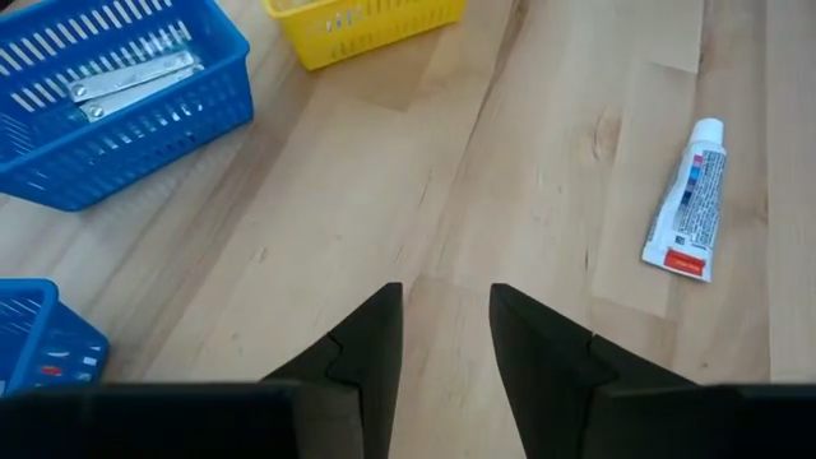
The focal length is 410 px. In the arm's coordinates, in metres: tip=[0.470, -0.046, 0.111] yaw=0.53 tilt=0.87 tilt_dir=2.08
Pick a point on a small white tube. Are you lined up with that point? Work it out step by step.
Small white tube: at (681, 240)
Going straight down, the gripper lands at: (428, 382)
Offset right in the picture ≈ 0.143 m
Offset up in the picture ≈ 0.072 m
Picture right, in the arm's axes = (cos(yaw), sin(yaw)) = (cos(0.53), sin(0.53)) = (0.863, 0.506)
Picture up, in the arm's axes = (-sin(yaw), cos(yaw)) = (-0.506, 0.863)
Move = offset right * picture right + offset up * picture up = 0.143 * (0.863, 0.506) + 0.072 * (-0.506, 0.863) = (0.087, 0.134) m
Goal = tip + move = (0.470, -0.046) + (0.087, 0.134) = (0.557, 0.088) m
Distance to move = sqrt(0.087^2 + 0.134^2) = 0.160 m
Lined up (within 0.02 m)? 0.160 >= 0.02, so no
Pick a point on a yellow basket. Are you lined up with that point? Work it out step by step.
Yellow basket: at (335, 29)
Going straight down, the gripper lands at: (428, 382)
Offset right in the picture ≈ -0.058 m
Offset up in the picture ≈ 0.210 m
Picture right, in the arm's axes = (cos(yaw), sin(yaw)) = (cos(0.53), sin(0.53)) = (0.863, 0.506)
Picture up, in the arm's axes = (-sin(yaw), cos(yaw)) = (-0.506, 0.863)
Move = offset right * picture right + offset up * picture up = -0.058 * (0.863, 0.506) + 0.210 * (-0.506, 0.863) = (-0.156, 0.152) m
Goal = tip + move = (0.470, -0.046) + (-0.156, 0.152) = (0.314, 0.106) m
Distance to move = sqrt((-0.156)^2 + 0.152^2) = 0.218 m
Lined up (within 0.02 m)? 0.218 >= 0.02, so no
